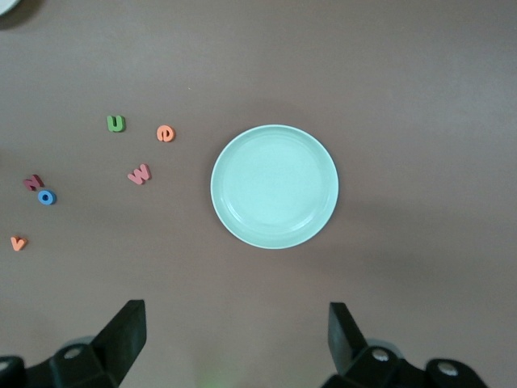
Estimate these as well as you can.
the plate at 275,185 lateral displacement from the fingertips ... 3.9cm right
gripper advance needed to reach the plate at 275,185 ... 35.0cm
the plate at 275,185 vertical displacement from end effector boresight, wrist camera ... 3.5cm up
